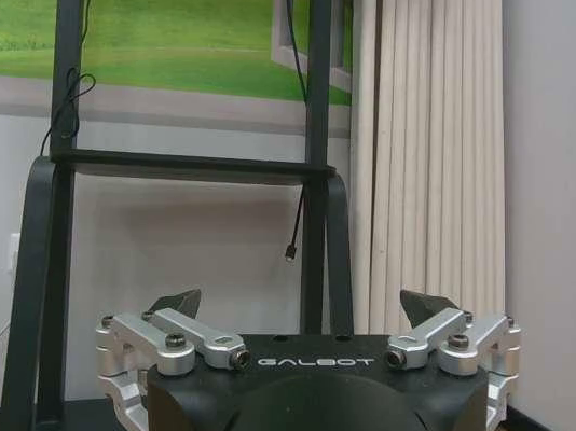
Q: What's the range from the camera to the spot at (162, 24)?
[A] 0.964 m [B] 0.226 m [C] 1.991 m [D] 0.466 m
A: A
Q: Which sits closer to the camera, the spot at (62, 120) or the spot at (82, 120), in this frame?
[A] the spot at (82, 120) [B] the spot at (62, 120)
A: B
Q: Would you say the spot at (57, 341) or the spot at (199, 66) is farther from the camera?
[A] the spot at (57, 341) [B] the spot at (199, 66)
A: B
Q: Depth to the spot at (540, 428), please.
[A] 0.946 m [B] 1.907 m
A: A
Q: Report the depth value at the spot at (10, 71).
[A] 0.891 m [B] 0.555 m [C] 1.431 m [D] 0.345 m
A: A
